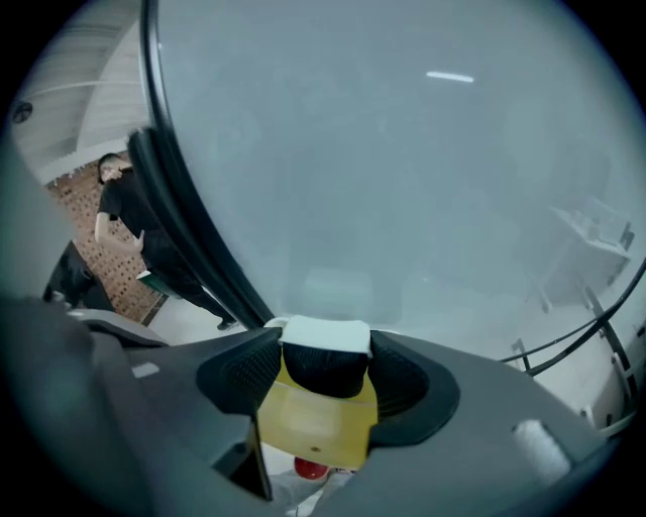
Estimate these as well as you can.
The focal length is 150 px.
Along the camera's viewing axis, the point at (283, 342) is 3.4 inches out.
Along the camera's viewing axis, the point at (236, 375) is 2.0 inches out.
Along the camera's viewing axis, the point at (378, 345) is 3.0 inches out.
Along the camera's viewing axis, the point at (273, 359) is 3.2 inches out.
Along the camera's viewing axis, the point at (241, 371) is 2.1 inches out.
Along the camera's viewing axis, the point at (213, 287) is 3.7 inches out.
